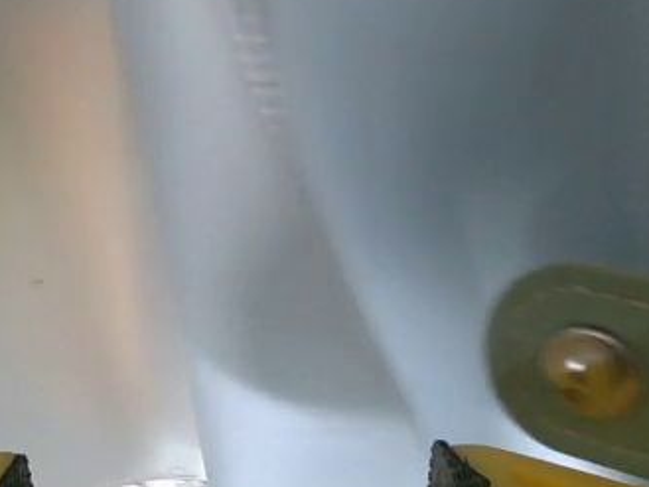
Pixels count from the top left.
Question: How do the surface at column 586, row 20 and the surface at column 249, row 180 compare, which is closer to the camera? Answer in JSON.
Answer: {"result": "surface at column 586, row 20"}

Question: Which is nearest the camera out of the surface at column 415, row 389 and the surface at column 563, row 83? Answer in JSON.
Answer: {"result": "surface at column 563, row 83"}

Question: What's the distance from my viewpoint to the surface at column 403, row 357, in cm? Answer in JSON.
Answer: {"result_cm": 11.3}

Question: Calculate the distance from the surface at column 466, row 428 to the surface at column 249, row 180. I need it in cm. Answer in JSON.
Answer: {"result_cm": 4.7}

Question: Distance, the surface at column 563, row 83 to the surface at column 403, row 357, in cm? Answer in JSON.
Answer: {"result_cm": 4.4}

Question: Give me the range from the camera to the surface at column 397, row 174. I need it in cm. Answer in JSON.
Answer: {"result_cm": 10.4}

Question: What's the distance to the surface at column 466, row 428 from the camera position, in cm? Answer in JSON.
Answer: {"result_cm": 11.0}

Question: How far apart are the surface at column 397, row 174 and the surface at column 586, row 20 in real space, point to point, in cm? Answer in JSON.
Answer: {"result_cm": 3.0}

